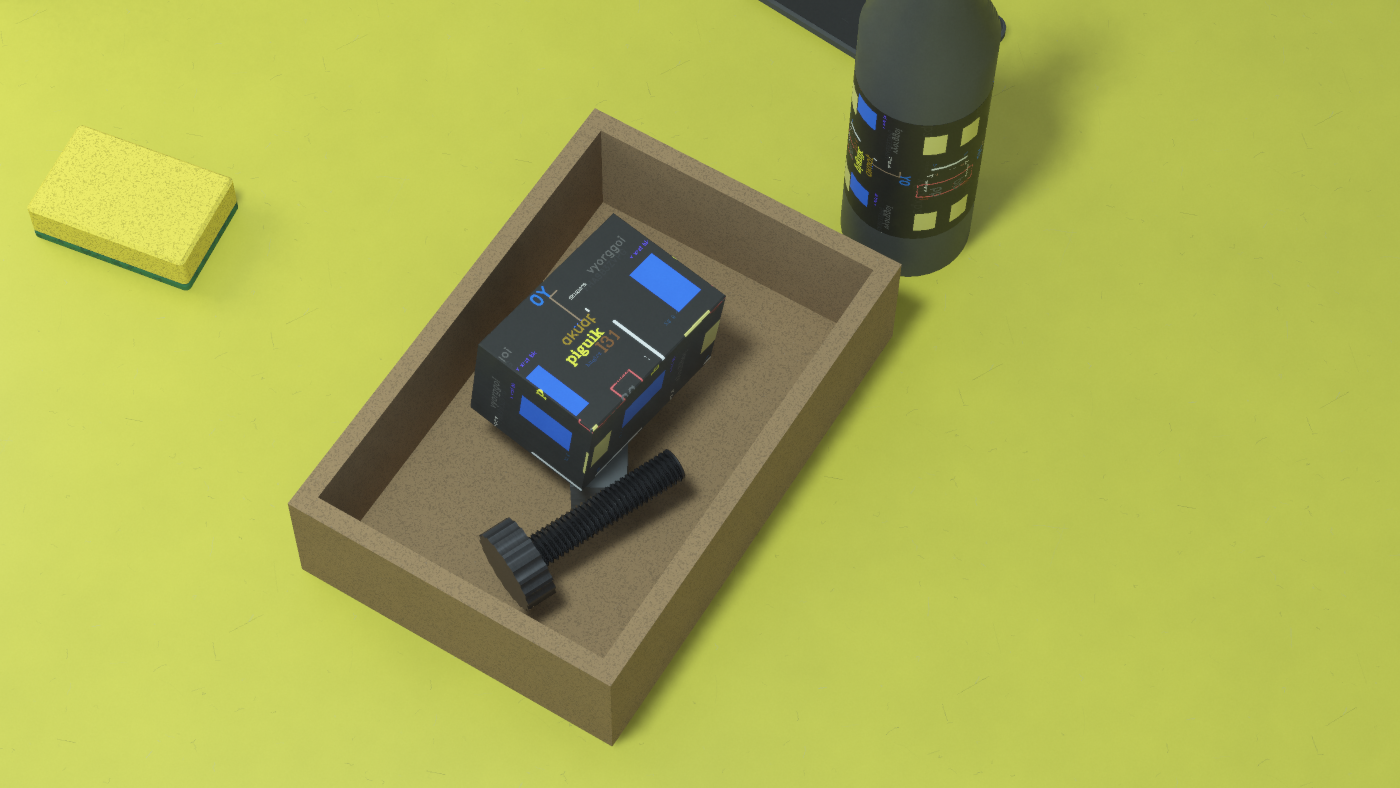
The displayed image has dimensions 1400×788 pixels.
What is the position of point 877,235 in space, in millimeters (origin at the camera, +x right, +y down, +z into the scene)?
(101, -90, 1726)

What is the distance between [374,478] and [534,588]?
11.9 cm

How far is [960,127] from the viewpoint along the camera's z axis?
5.363ft

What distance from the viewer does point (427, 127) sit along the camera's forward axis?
1.804 meters

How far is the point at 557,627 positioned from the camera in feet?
5.360

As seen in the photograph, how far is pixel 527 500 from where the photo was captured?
167.3cm

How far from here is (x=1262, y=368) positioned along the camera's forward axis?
1726mm

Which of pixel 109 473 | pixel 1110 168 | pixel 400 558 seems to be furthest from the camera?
pixel 1110 168

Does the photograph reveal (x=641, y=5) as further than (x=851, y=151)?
Yes

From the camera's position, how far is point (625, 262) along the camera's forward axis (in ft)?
5.367

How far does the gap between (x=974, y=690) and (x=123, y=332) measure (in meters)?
0.524

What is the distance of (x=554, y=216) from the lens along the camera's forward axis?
5.614ft

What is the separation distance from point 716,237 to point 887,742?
12.42 inches

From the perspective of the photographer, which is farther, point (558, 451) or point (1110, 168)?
point (1110, 168)

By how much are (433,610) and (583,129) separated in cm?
29.9

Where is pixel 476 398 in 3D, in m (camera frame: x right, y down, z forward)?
(-0.121, 0.002, 1.643)

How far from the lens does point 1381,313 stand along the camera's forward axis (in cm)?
174.5
